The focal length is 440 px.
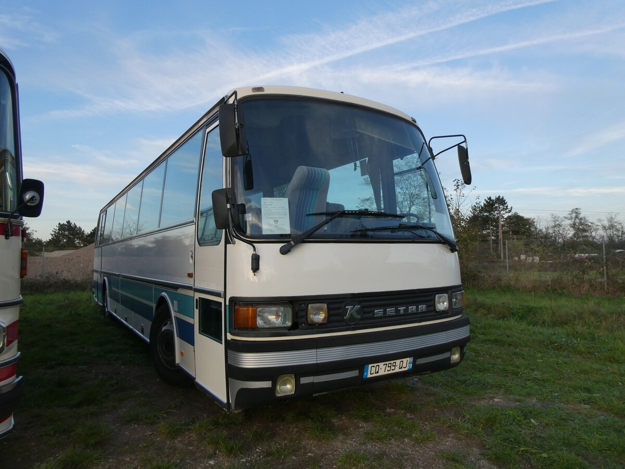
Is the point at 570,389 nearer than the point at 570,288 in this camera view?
Yes

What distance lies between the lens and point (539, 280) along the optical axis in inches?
506

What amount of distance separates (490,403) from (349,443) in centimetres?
171

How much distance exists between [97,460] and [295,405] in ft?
5.68

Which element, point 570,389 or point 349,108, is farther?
point 570,389

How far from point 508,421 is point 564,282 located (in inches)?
397

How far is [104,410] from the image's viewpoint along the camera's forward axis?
173 inches

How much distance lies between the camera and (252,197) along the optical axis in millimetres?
3381

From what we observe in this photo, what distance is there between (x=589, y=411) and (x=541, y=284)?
945 cm

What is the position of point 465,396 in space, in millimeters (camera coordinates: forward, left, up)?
(4605, -1594, -1681)

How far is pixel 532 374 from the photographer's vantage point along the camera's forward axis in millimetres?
5332

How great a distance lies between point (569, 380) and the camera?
5172 millimetres

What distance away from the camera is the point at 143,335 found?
6066mm

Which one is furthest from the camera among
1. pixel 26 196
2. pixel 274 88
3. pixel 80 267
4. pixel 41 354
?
pixel 80 267

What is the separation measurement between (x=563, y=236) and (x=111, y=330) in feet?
40.6

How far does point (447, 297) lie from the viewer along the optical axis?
408cm

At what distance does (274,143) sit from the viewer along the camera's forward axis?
3.56m

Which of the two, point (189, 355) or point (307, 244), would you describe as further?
point (189, 355)

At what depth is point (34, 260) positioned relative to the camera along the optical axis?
20.1 meters

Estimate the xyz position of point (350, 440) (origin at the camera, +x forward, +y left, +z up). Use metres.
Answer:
(3.59, -0.31, -1.67)

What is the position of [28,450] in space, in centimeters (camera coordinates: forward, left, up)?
(353, 226, -172)

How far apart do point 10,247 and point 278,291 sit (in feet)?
5.97

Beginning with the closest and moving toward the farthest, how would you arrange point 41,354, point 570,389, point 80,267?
point 570,389
point 41,354
point 80,267
